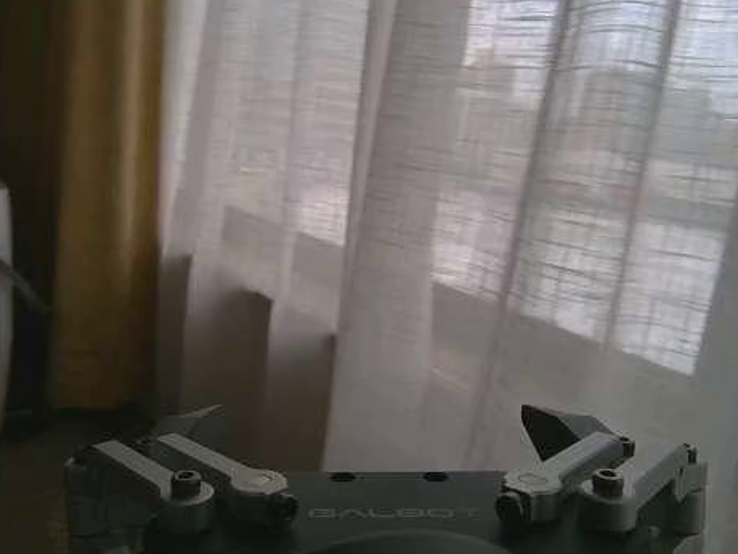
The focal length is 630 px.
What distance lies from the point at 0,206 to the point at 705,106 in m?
1.208

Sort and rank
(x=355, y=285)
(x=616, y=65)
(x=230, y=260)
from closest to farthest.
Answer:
(x=616, y=65)
(x=355, y=285)
(x=230, y=260)

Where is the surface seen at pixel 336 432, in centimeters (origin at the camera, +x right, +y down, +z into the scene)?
(-4.0, 18.5, 75.4)

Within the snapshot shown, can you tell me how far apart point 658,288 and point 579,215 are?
3.40 inches

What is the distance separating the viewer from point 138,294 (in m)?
1.444

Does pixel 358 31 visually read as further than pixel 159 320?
No

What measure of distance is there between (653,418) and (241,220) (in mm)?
762

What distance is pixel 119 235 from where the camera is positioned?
54.41 inches

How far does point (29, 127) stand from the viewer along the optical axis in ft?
5.116

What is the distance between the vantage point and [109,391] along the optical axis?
146.9 centimetres

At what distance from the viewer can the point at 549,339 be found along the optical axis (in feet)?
1.822

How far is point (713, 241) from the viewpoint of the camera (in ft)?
1.672

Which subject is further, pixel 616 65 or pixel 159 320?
pixel 159 320

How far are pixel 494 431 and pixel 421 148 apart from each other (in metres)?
0.294

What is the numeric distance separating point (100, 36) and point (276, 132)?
56.3cm

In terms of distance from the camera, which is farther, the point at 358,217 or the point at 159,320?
the point at 159,320

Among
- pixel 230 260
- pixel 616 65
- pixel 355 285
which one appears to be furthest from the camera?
pixel 230 260

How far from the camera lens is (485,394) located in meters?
0.616

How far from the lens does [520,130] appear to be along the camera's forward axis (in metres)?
0.609

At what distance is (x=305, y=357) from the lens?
970mm

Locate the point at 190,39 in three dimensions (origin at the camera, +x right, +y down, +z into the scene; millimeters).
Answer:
(-351, -465, 1223)

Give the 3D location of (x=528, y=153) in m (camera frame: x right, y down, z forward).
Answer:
(0.150, -0.116, 0.602)

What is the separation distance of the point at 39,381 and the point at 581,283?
4.558ft
